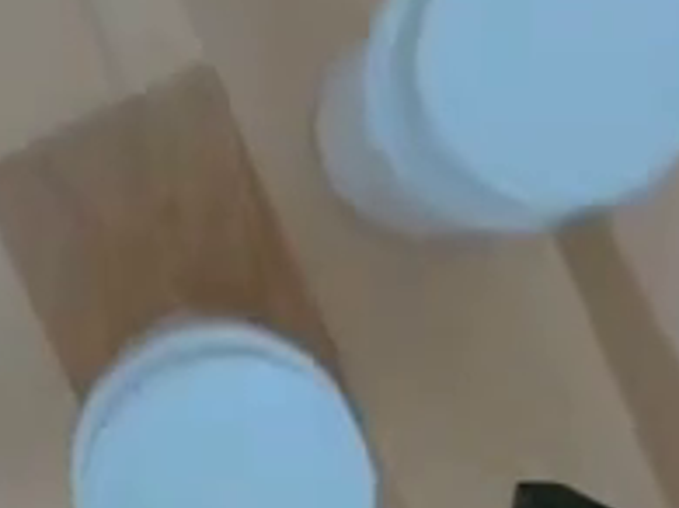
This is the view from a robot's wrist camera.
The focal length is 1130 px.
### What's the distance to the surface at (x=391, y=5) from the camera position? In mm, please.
157 millimetres.

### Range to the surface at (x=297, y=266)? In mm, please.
204 millimetres.

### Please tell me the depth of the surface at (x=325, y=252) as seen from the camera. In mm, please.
205 millimetres.

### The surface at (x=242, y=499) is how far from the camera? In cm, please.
13.2 centimetres.

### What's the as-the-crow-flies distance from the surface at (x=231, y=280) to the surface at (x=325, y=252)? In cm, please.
1.8 centimetres.

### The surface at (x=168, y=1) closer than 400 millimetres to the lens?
Yes.

